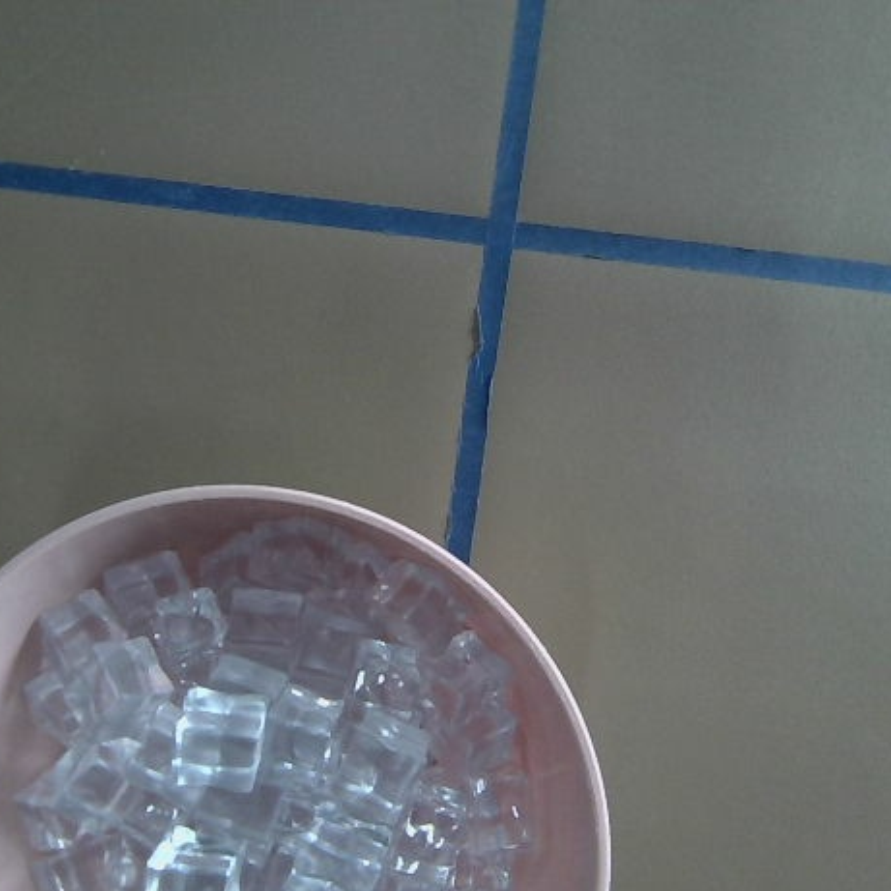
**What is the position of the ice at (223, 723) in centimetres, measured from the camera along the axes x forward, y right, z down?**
(26.0, -6.2, 7.6)

